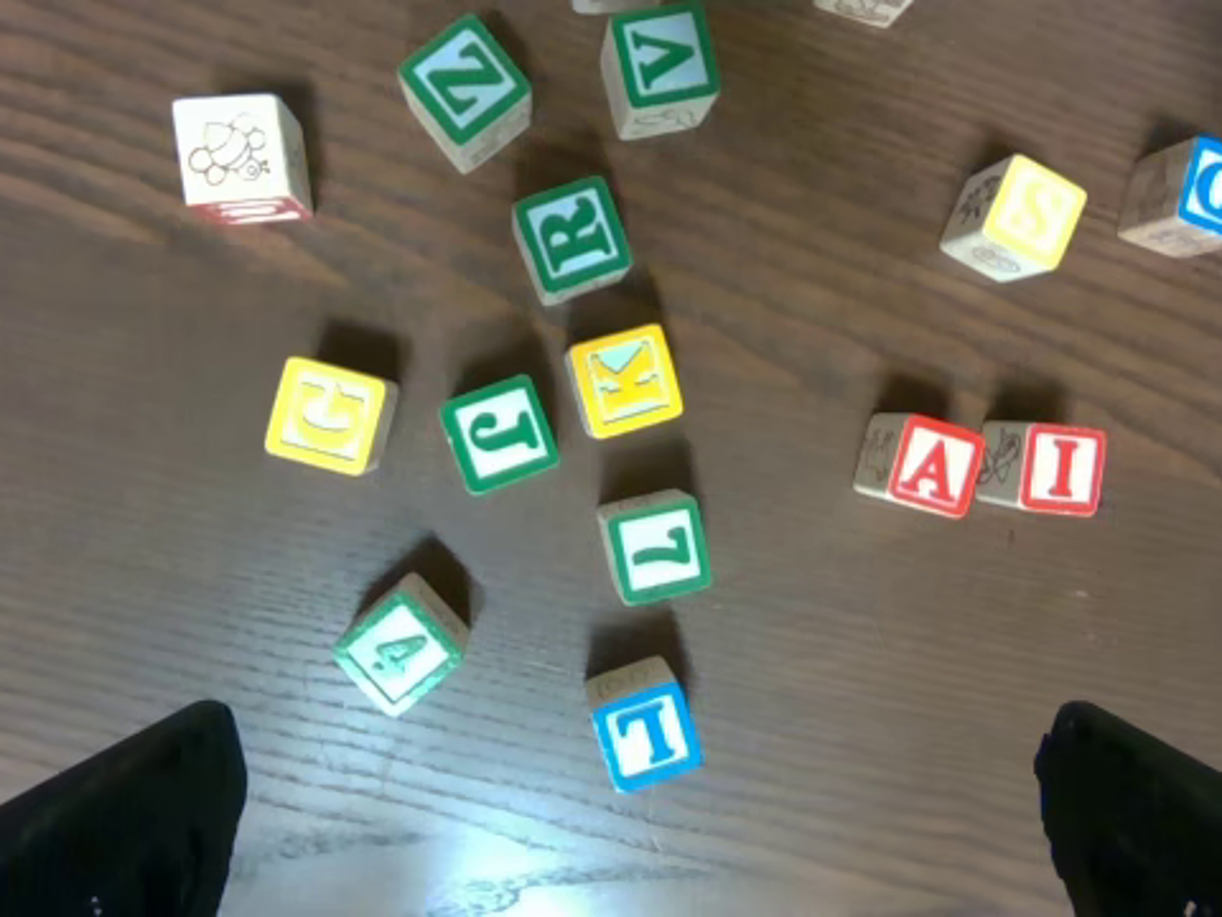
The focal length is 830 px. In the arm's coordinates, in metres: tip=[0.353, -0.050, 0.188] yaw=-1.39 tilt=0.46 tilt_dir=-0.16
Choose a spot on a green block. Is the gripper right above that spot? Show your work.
Green block: pixel (495, 424)
Spot straight below the gripper: (541, 541)
Gap right in the image ~ -0.015 m
Gap up in the image ~ 0.040 m
Image right, in the arm's axes = (cos(yaw), sin(yaw)) = (cos(-1.39), sin(-1.39)) = (0.180, -0.984)
Image up, in the arm's axes = (-sin(yaw), cos(yaw)) = (0.984, 0.180)
Move = gap right * image right + gap up * image up = -0.015 * (0.180, -0.984) + 0.040 * (0.984, 0.180) = (0.037, 0.022) m
Goal = tip + move = (0.353, -0.050) + (0.037, 0.022) = (0.390, -0.028) m
Distance to move = sqrt(0.037**2 + 0.022**2) = 0.043 m
Lined up (within 0.02 m)? 0.043 >= 0.02, so no
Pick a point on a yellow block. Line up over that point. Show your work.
Yellow block: pixel (619, 368)
Spot straight below the gripper: (541, 541)
Gap right in the image ~ 0.023 m
Gap up in the image ~ 0.058 m
Image right, in the arm's axes = (cos(yaw), sin(yaw)) = (cos(-1.39), sin(-1.39)) = (0.180, -0.984)
Image up, in the arm's axes = (-sin(yaw), cos(yaw)) = (0.984, 0.180)
Move = gap right * image right + gap up * image up = 0.023 * (0.180, -0.984) + 0.058 * (0.984, 0.180) = (0.061, -0.012) m
Goal = tip + move = (0.353, -0.050) + (0.061, -0.012) = (0.414, -0.062) m
Distance to move = sqrt(0.061**2 + (-0.012)**2) = 0.062 m
Lined up before the move (within 0.02 m)? 0.062 >= 0.02, so no
